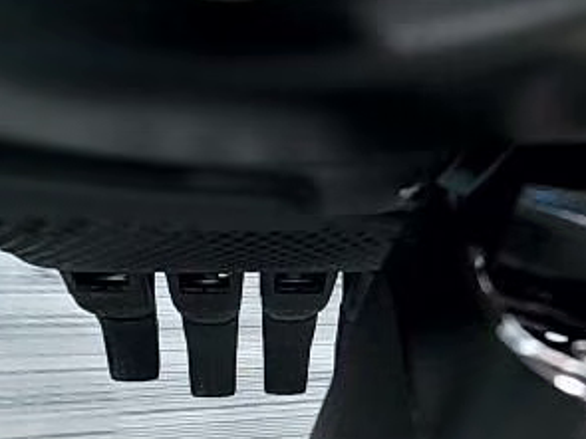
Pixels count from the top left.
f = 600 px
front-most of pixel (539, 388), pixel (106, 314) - pixel (539, 388)
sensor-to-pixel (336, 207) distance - 6.9 cm
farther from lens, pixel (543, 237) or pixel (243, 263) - pixel (243, 263)
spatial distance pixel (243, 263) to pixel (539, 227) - 4.2 cm
